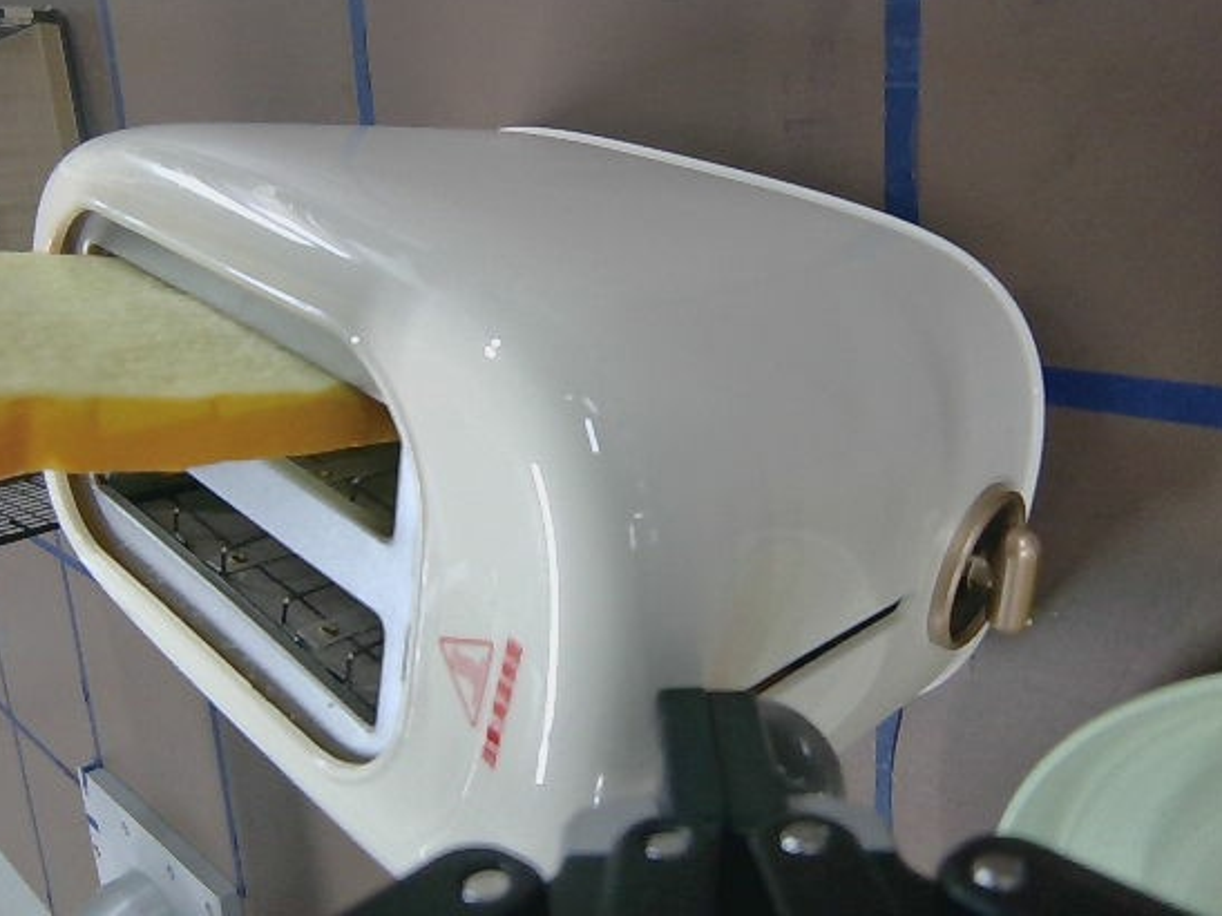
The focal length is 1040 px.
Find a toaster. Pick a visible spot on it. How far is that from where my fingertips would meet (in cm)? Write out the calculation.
Where the fingertips would meet: pixel (706, 754), depth ≈ 16.0 cm
Toaster: pixel (718, 414), depth ≈ 17.0 cm
Forward = object depth − fingertip depth = 17.0 − 16.0 = 1.0 cm
Right of the fingertips ≈ 0.3 cm
Down from the fingertips ≈ -5.2 cm
Straight-line distance = √(forward² + right² + down²) = √(1.0² + 0.3² + (-5.2)²) = 5.3 cm
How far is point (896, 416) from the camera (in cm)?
20.3
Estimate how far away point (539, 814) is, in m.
0.164
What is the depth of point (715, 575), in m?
0.165
